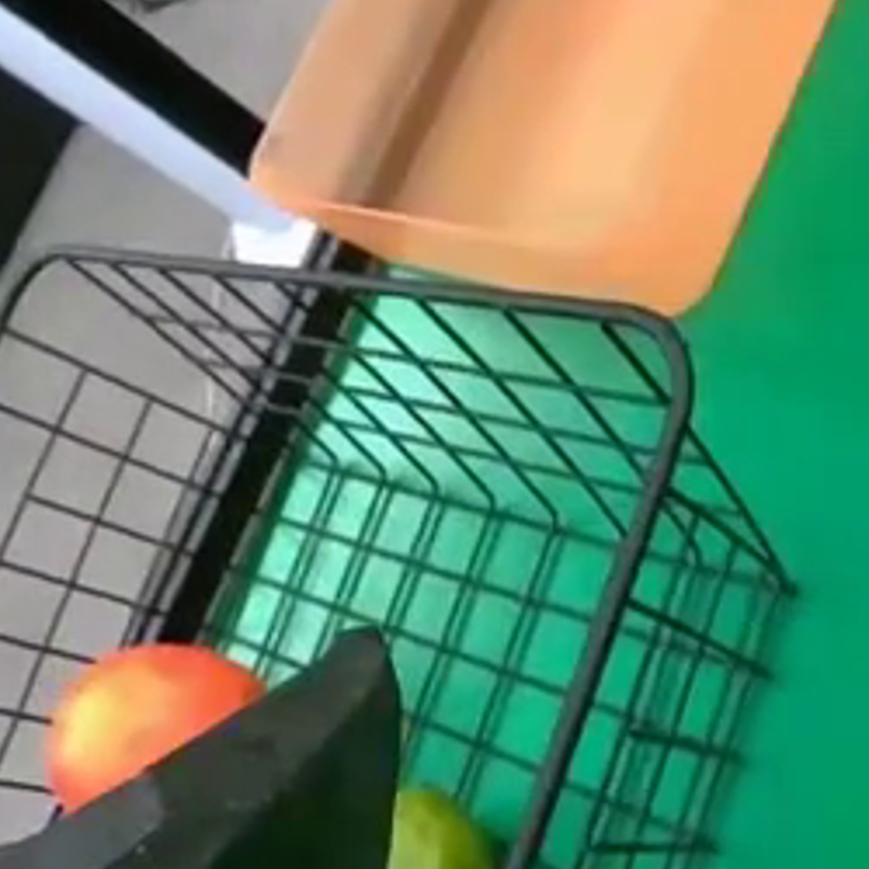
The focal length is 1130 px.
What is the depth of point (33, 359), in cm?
231.4
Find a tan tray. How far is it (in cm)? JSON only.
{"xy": [533, 106], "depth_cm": 45.8}
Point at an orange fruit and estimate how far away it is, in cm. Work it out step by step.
Location: (154, 693)
Edges: (50, 761), (217, 654)
Apparent size = √((217 - 50)² + (761 - 654)²) = 198 px
Physical size ≈ 6.3 cm
Distance = focal length × physical size / apparent size = 1130 × 6.3 / 198 = 36.0 cm
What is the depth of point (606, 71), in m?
0.442
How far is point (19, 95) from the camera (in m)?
2.460
